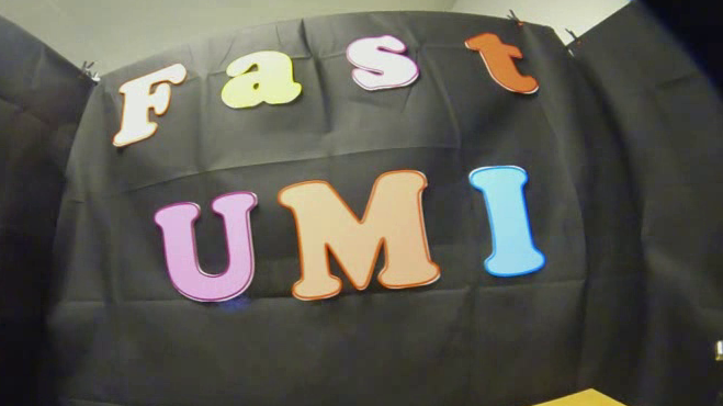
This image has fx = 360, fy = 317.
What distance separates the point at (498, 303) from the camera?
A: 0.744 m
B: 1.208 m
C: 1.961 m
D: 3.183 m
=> A
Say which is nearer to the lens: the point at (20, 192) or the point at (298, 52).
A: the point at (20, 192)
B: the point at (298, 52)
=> A
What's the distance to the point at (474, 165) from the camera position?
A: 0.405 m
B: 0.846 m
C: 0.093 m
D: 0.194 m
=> B
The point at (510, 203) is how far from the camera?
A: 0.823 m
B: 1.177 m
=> A
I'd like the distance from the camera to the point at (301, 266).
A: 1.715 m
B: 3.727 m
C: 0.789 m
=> C
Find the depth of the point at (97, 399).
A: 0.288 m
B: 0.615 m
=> B
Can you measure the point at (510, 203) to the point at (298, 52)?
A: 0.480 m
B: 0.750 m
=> B
